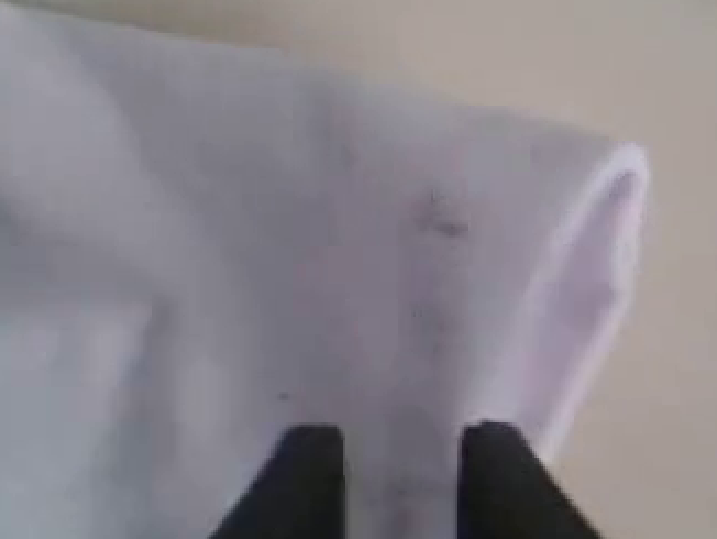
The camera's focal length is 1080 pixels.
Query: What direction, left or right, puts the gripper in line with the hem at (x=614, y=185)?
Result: right
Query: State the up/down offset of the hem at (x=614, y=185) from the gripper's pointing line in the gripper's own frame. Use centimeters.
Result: up by 1.3
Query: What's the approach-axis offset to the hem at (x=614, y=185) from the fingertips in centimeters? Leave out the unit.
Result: 6.8
